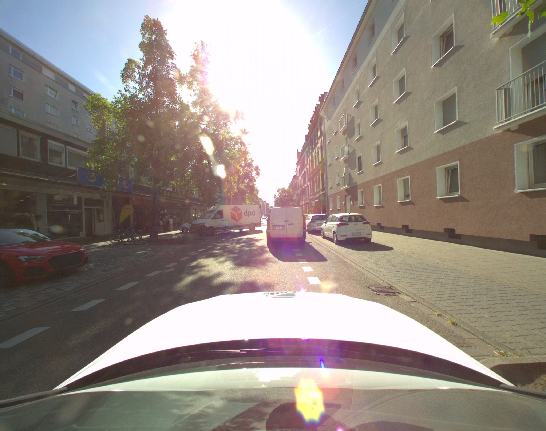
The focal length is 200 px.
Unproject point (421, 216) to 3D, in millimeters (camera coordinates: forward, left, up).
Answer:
(9947, -7044, -104)

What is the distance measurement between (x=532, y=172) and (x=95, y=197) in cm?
2413

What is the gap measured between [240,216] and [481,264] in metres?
16.1

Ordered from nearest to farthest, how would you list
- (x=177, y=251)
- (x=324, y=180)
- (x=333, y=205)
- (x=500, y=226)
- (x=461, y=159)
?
(x=500, y=226) → (x=461, y=159) → (x=177, y=251) → (x=333, y=205) → (x=324, y=180)

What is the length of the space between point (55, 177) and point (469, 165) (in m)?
22.1

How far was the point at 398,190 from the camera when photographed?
11.7 meters

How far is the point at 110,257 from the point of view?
27.2 ft

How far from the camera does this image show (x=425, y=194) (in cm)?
961

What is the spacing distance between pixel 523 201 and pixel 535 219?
0.58 metres

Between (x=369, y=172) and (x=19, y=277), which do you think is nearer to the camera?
(x=19, y=277)

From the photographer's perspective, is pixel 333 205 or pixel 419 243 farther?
pixel 333 205

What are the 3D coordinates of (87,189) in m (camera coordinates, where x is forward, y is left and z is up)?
(13.45, 12.46, 1.59)

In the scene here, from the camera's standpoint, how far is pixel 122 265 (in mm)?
7116

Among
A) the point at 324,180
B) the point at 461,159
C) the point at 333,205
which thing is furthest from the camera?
the point at 324,180

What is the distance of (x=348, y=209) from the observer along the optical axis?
20.4 metres

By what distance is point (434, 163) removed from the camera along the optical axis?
29.7 ft

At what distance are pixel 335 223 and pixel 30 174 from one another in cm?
1736

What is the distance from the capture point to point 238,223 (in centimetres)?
1858

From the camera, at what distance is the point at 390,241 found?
31.9ft

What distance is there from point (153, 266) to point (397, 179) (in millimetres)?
12630

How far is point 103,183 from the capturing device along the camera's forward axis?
14157mm

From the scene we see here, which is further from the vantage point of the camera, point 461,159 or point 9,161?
point 9,161

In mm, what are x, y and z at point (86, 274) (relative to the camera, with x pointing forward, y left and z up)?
(5901, 5494, -1713)
